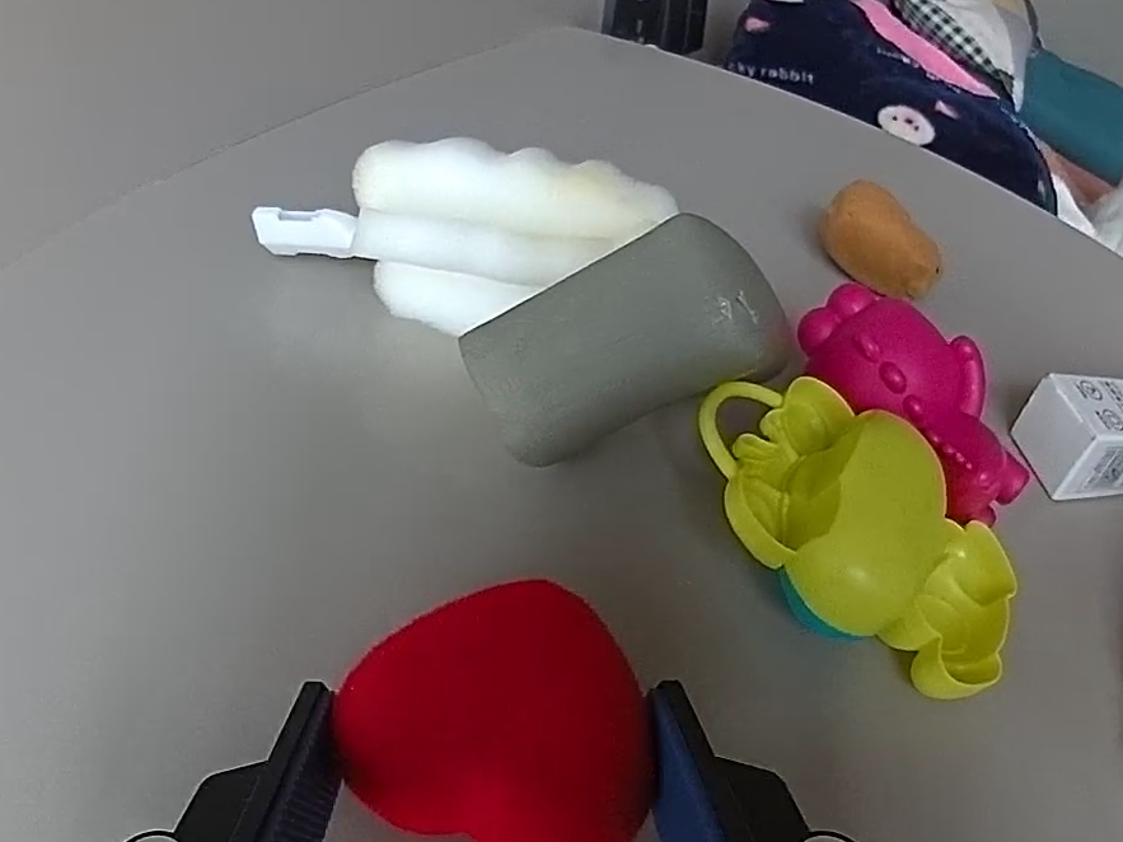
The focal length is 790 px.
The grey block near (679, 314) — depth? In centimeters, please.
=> The depth is 13.7 centimeters.
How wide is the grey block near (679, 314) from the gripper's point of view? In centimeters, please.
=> I'd estimate 3.0 centimeters.
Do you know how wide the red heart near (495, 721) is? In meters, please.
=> roughly 0.044 meters
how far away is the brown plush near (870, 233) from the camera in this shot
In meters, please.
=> Looks like 0.221 meters.
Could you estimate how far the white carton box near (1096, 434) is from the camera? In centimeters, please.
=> Maybe 16.2 centimeters.
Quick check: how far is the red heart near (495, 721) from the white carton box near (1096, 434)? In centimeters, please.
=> I'd say 17.8 centimeters.
